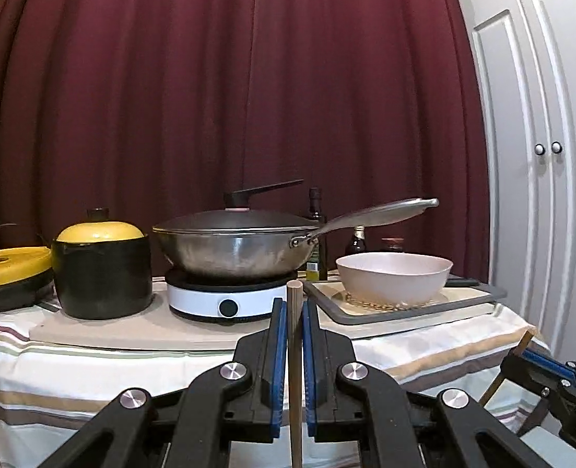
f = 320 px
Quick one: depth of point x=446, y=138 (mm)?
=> about 883 mm
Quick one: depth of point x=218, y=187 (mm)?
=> about 911 mm
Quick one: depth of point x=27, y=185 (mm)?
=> about 734 mm
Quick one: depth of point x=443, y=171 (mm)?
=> about 910 mm
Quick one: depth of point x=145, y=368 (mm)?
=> about 407 mm
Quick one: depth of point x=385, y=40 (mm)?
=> about 911 mm
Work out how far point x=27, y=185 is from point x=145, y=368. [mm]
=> about 752 mm
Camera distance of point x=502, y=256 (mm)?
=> about 954 mm
